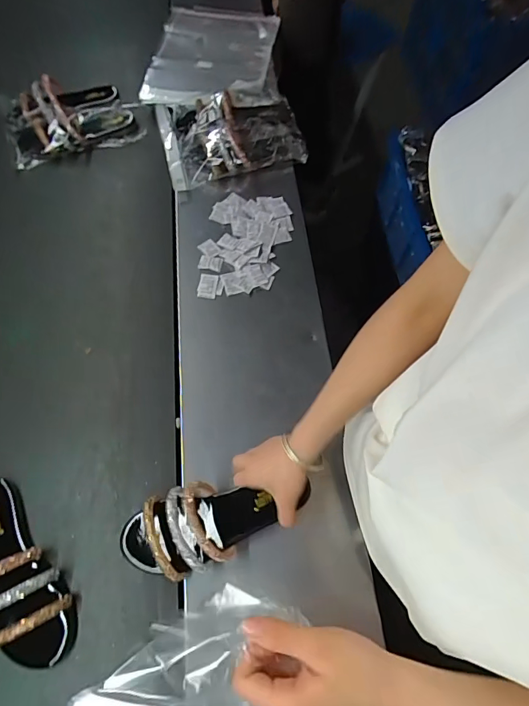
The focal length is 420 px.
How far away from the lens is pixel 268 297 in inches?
28.34

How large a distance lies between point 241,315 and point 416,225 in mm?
674

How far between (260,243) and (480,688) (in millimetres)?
645

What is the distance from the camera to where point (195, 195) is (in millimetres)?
826

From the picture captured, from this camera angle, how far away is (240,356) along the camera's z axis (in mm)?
667

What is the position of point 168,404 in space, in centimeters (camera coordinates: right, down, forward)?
(-15.2, 8.2, 66.7)

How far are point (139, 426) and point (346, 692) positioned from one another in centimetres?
45.8

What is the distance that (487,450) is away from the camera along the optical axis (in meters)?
0.251

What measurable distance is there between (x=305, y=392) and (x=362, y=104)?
4.144 feet

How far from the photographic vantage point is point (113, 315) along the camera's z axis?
2.402ft

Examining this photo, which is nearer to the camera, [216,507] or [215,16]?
[216,507]

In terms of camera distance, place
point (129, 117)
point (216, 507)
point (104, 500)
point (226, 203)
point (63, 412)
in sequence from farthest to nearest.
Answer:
point (129, 117)
point (226, 203)
point (63, 412)
point (104, 500)
point (216, 507)

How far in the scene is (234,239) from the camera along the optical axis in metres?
0.756

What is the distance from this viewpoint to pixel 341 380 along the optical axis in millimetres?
462

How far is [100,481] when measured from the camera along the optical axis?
24.16 inches

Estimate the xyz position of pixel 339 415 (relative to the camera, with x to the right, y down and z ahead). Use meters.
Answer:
(0.083, 0.069, 0.469)

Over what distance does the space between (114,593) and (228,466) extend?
0.216 metres

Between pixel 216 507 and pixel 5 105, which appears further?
pixel 5 105

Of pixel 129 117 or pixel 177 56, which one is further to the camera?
pixel 177 56

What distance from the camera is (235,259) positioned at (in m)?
0.739

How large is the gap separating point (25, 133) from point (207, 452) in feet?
2.681

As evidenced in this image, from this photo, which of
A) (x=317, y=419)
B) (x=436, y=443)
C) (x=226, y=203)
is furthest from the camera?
(x=226, y=203)

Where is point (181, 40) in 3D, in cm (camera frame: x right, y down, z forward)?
(-20.9, -78.9, 106.2)
